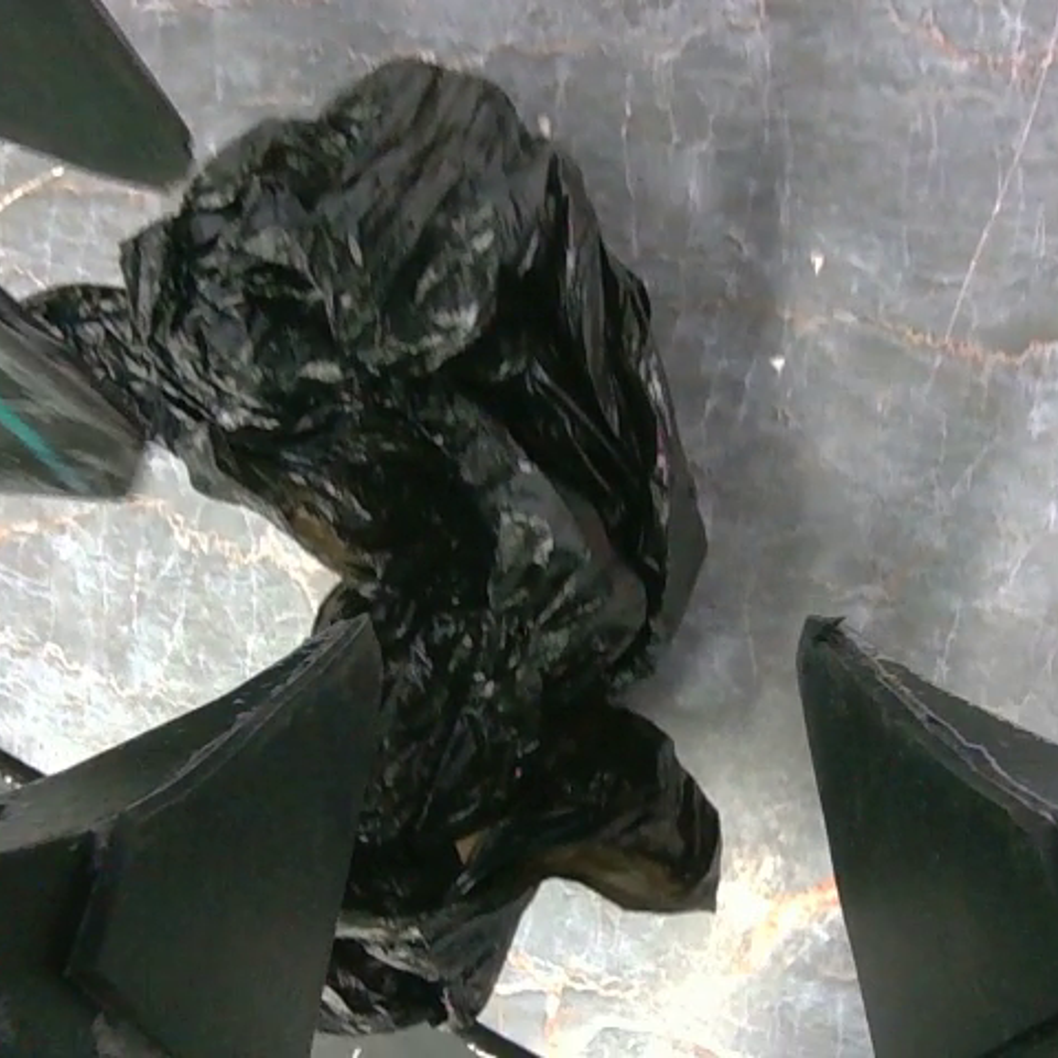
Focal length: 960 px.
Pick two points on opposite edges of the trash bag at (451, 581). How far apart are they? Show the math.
Real size ~ 15.5 cm
Edges: (265, 124), (574, 881)
Size in the image = sqrt((574 - 265)**2 + (881 - 124)**2) = 818 px
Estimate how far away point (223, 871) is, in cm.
8.7
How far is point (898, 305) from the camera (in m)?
0.212
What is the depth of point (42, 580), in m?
0.277
